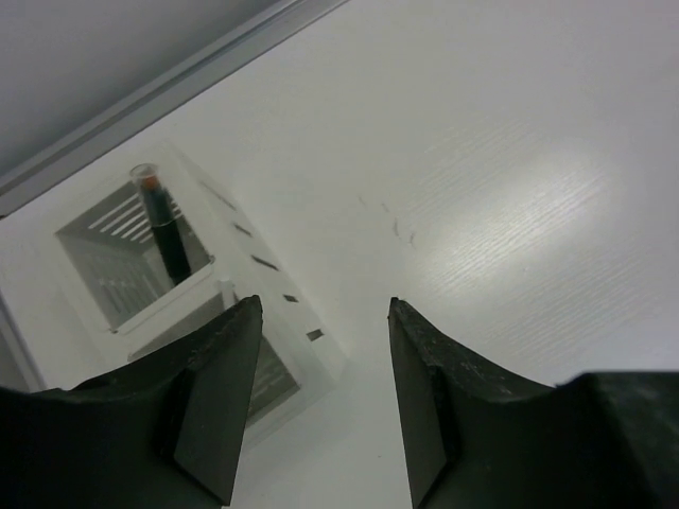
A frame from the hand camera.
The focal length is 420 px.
The spot at 458,472 — depth? Report lengths in m. Answer in a sentence.
Answer: The spot at 458,472 sits 0.067 metres from the camera.
Which is further into the scene, the spot at 192,199 or the spot at 250,188? Answer in a sentence.
Answer: Of the spot at 192,199 and the spot at 250,188, the more distant from the viewpoint is the spot at 250,188.
Please tell me the depth of the black stick located at 168,233 as seen from the camera. Report lengths in m. Answer in a sentence.
Answer: The black stick located at 168,233 is at a depth of 0.271 metres.
Could you work out the distance between the spot at 195,357 and the black stick located at 168,233? Report lengths in m. Answer in a sentence.
Answer: The real-world distance between the spot at 195,357 and the black stick located at 168,233 is approximately 0.201 metres.
What distance is there between the spot at 458,472 and the spot at 148,450? Report lengths in m. Answer in a sentence.
Answer: The 3D distance between the spot at 458,472 and the spot at 148,450 comes to 0.051 metres.
How far off is the spot at 250,188 from the spot at 192,199? Report lengths in m. Answer in a sentence.
Answer: As the crow flies, the spot at 192,199 to the spot at 250,188 is 0.137 metres.
